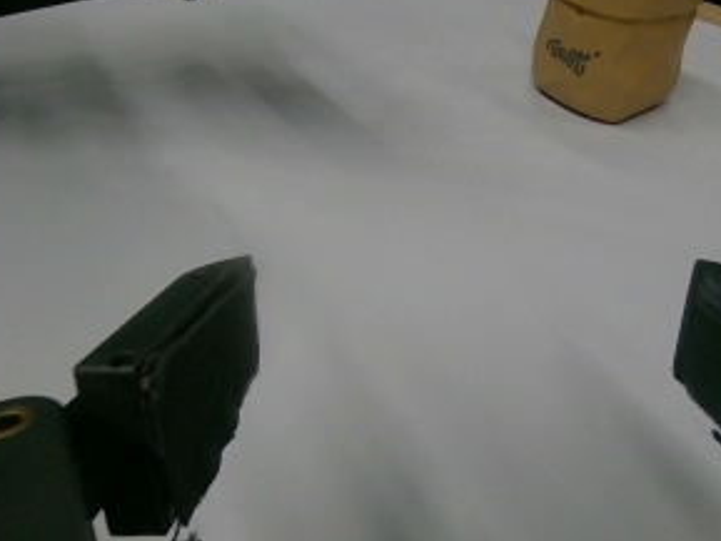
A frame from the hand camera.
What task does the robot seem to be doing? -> Unclear; the gripper is open and empty
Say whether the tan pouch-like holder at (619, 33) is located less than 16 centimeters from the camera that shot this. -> no
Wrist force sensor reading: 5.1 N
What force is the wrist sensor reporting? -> The wrist sensor is reporting 5.1 N.
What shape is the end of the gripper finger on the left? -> Angular and wedge-like
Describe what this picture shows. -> Two dark gripper fingers are spread apart over a pale surface, with a tan pouch-like container with dark lettering near the top right.
